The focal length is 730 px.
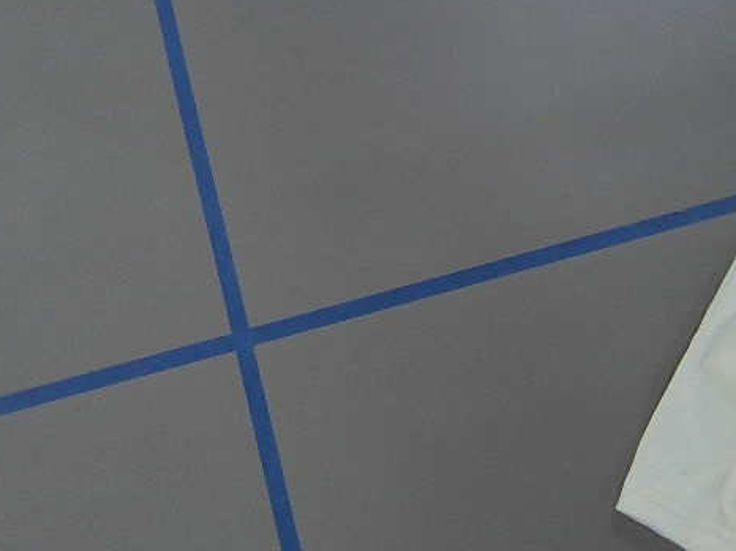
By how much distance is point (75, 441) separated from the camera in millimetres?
406

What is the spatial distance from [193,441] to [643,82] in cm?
33.8

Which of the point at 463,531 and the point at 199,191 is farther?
the point at 199,191

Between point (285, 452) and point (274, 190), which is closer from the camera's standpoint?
point (285, 452)

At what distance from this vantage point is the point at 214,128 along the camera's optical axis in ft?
1.45

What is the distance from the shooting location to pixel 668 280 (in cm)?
41.8

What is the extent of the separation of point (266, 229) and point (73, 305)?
4.49 inches

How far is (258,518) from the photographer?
0.40 m

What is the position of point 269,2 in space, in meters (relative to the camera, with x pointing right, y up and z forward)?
(-0.061, 0.170, 0.456)

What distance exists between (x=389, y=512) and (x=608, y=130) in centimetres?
25.6

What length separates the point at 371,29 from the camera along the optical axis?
452 mm

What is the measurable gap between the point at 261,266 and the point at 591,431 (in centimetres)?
20.7

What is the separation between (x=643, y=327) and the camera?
1.354ft

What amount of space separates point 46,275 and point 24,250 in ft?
0.07

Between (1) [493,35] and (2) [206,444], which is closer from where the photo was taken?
(2) [206,444]

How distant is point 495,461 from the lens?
40.0 centimetres

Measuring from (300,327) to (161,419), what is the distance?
0.291 feet

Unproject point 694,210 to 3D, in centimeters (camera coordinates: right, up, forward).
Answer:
(19.4, 3.8, 42.6)

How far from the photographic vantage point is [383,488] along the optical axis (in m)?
0.40

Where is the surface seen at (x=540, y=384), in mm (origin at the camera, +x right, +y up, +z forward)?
(97, -61, 408)

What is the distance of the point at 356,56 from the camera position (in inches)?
17.65
